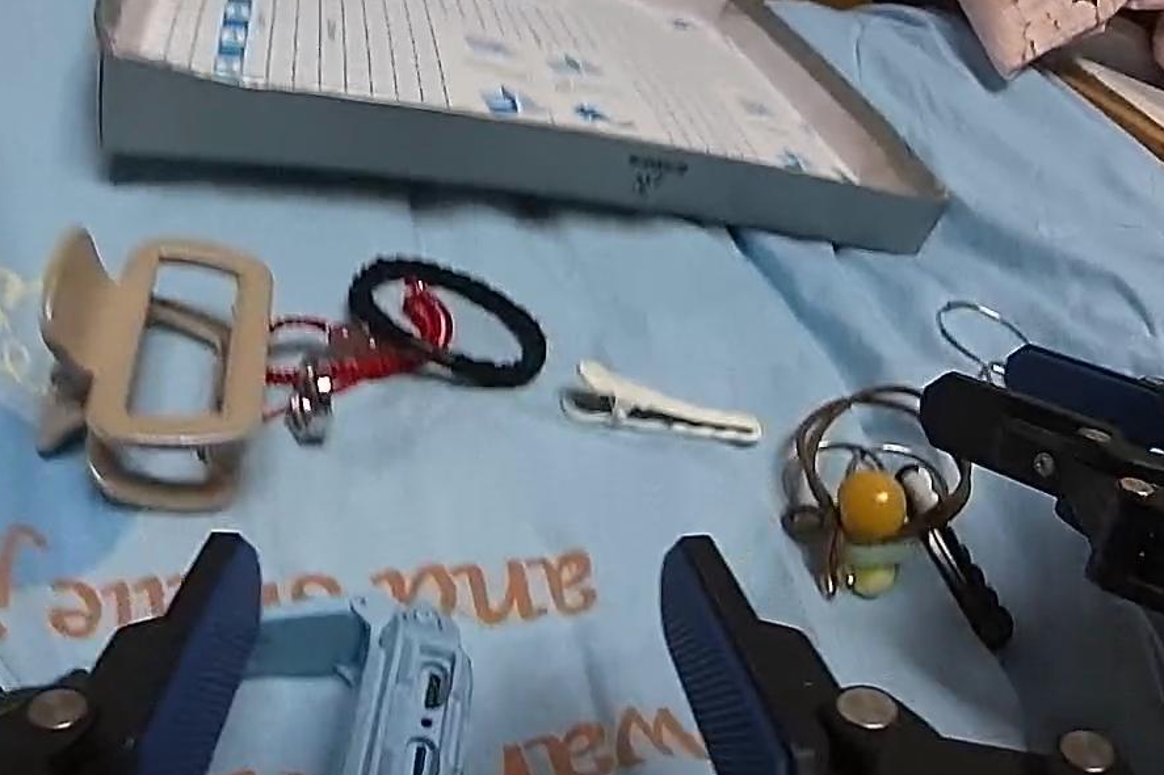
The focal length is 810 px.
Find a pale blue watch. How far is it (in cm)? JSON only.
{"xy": [390, 757], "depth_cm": 10.2}
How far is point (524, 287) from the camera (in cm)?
25.3
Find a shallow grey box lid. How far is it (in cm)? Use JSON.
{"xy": [475, 167], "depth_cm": 25.7}
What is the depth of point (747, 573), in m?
0.167
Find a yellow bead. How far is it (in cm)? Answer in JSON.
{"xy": [869, 508], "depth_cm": 17.1}
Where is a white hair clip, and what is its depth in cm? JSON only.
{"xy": [659, 416], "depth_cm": 20.8}
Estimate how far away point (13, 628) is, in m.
0.128
